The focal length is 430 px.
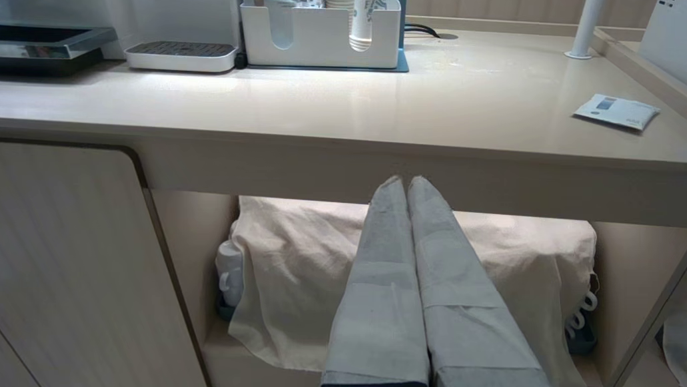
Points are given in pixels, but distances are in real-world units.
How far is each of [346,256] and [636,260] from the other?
535 millimetres

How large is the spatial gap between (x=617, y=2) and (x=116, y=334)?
4.517ft

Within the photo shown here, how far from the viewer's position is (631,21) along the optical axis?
1.07 m

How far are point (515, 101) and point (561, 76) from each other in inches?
7.75

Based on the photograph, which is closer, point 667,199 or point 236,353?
point 667,199

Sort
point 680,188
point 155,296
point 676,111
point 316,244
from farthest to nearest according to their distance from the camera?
point 316,244
point 155,296
point 676,111
point 680,188

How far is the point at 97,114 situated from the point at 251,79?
0.814 ft

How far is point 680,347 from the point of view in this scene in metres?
0.83

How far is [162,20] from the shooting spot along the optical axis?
84.9 centimetres

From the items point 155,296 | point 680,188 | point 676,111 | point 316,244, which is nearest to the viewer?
point 680,188

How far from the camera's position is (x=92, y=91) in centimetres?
72.6

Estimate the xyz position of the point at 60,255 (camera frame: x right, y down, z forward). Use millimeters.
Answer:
(-485, 107, 760)

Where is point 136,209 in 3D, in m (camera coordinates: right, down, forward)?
(-0.316, 0.026, 0.677)

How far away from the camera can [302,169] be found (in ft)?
1.99

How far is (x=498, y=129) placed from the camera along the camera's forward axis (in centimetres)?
60.1

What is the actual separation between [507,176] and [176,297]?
59.9 centimetres

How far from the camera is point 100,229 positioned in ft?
2.33

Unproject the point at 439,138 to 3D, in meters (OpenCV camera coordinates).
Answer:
(0.128, -0.073, 0.574)

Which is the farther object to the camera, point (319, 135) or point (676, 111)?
point (676, 111)

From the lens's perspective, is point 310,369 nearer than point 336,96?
No

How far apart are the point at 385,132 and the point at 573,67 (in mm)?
525

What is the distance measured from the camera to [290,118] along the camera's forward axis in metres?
0.63

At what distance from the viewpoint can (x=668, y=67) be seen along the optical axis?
76.3cm
